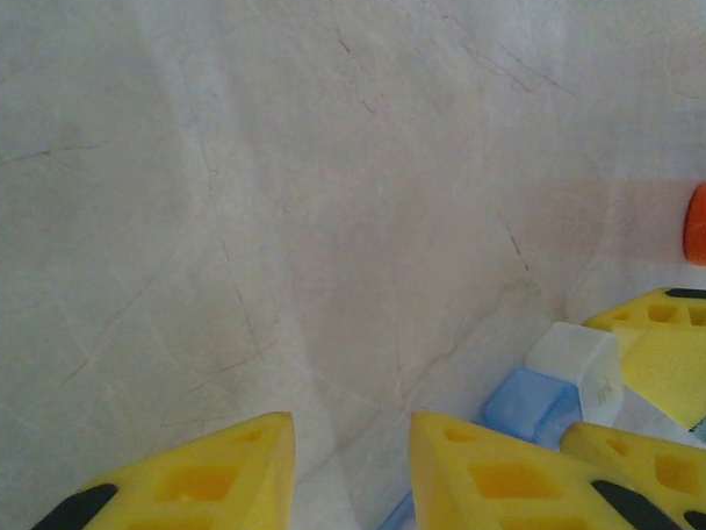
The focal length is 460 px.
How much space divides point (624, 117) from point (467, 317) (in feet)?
0.404

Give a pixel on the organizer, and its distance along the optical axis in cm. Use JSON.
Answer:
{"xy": [553, 382], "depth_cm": 15.6}

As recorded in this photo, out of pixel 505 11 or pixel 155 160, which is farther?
pixel 505 11

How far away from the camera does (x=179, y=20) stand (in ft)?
0.265

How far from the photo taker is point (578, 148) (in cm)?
17.5

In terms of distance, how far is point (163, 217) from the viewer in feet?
0.276

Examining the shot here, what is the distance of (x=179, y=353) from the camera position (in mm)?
90

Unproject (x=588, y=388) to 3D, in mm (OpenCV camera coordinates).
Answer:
(82, 43, 159)

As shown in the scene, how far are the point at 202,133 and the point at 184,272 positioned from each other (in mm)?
27

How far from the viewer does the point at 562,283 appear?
18.3 centimetres

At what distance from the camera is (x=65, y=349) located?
77 mm

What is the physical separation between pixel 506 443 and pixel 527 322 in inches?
4.02

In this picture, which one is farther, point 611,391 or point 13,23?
point 611,391

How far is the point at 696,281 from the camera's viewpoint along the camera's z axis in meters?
0.293

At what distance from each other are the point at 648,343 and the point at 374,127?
13.5 centimetres

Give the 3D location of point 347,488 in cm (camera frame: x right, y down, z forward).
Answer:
(-0.1, 6.2, 12.5)

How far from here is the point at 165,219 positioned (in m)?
0.085
